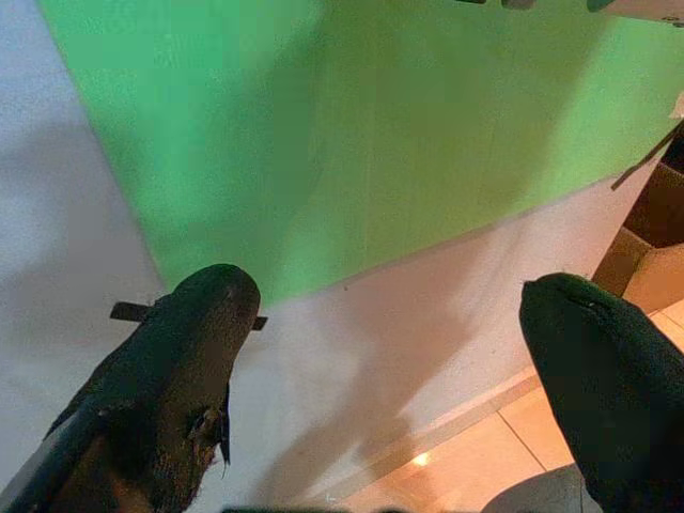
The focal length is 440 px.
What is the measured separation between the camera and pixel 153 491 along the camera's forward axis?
6.1cm

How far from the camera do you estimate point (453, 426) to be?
866 millimetres

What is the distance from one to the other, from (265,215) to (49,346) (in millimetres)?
160

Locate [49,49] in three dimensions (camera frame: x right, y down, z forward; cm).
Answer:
(-12.6, -8.8, 18.5)

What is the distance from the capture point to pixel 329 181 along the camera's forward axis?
30.0 centimetres

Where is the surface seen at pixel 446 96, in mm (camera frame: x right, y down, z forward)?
(70, -111, 303)

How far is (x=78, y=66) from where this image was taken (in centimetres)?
19.3

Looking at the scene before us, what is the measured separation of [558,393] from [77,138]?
22.9cm

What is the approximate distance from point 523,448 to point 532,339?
911mm

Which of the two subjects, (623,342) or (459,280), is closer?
(623,342)

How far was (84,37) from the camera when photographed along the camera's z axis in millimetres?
188

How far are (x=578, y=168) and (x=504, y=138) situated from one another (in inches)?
6.09

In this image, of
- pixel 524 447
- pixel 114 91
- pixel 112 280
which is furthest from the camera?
pixel 524 447

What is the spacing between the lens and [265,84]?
0.781ft

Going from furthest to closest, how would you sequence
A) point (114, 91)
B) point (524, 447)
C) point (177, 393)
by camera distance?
point (524, 447) > point (114, 91) > point (177, 393)

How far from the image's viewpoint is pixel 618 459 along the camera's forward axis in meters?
0.070

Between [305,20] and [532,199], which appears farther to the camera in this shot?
[532,199]

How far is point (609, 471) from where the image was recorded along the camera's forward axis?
72 mm

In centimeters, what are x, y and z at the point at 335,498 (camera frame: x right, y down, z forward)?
(-2.0, 44.7, 80.1)

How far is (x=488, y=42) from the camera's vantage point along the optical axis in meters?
0.290

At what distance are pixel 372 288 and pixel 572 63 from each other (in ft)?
0.824

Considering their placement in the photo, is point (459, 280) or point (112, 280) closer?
point (112, 280)

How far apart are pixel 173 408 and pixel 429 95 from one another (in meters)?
0.279
